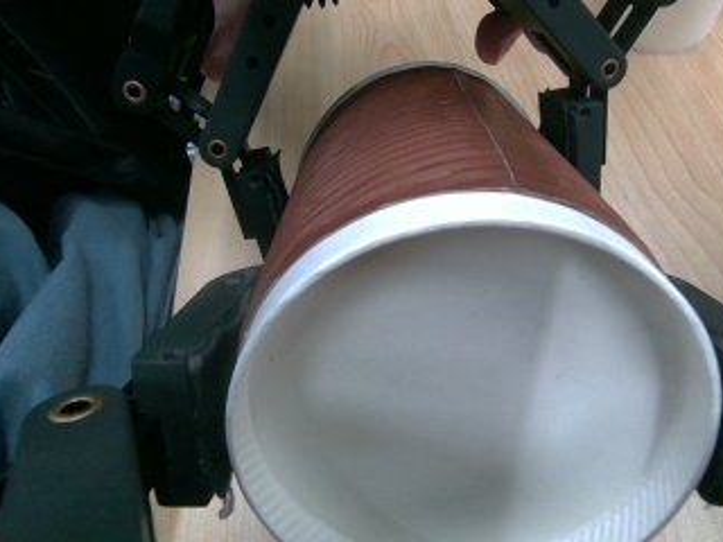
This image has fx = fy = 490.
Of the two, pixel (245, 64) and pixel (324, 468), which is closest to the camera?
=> pixel (324, 468)
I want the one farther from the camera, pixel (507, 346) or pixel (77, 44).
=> pixel (77, 44)
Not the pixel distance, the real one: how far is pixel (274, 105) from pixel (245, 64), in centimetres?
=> roughly 20.0 centimeters
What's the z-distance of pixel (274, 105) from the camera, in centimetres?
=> roughly 31.1 centimeters
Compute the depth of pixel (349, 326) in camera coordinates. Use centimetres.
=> roughly 6.4 centimeters
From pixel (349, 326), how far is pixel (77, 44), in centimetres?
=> roughly 33.7 centimeters
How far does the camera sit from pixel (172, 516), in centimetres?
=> roughly 19.5 centimeters
